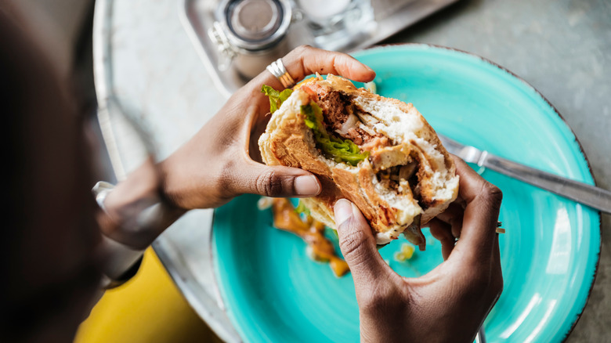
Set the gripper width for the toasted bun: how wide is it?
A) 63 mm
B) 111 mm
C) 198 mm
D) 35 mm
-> B)
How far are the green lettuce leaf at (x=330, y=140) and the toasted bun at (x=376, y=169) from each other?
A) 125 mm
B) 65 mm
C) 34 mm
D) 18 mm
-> C)
